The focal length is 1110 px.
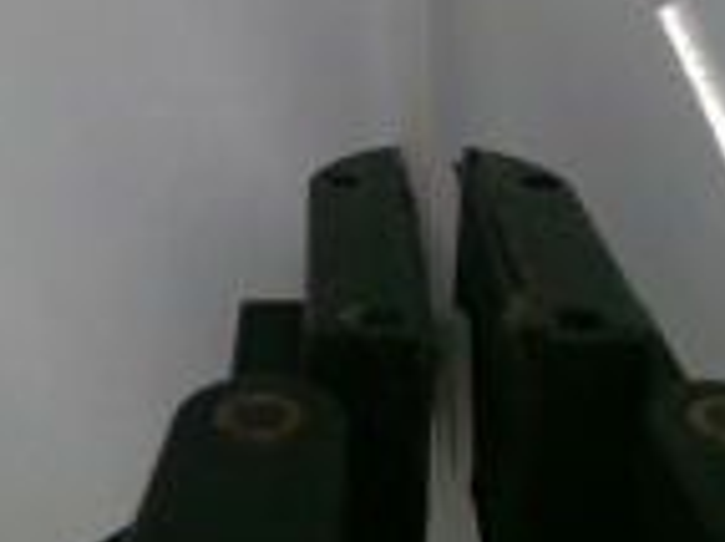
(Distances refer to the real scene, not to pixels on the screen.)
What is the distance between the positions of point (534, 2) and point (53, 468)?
0.064m

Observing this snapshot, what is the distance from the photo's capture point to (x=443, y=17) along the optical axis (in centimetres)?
9.5

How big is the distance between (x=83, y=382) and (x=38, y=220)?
0.055ft

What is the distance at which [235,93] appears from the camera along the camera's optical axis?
112 millimetres

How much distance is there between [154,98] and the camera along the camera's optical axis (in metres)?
0.111

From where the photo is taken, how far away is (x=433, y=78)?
9.4cm

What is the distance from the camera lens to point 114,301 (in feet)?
0.363

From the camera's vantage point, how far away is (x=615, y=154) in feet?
0.316

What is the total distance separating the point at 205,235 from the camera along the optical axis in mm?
112

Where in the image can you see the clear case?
(423, 2)

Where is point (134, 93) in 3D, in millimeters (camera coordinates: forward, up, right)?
(111, 18, -23)

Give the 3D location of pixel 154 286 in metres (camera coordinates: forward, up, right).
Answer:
(0.111, -0.001, -0.021)

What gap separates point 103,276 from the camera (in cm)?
11.1

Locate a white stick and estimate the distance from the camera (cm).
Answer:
[692,58], 10.8 cm
